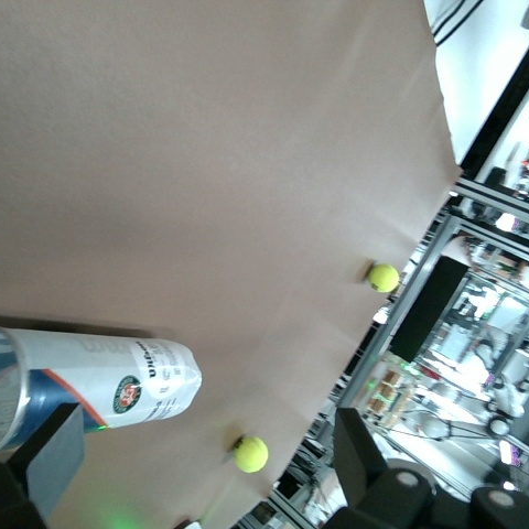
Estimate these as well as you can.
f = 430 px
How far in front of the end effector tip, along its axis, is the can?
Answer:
approx. 12.2 cm
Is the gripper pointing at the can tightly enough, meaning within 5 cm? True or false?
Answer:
false
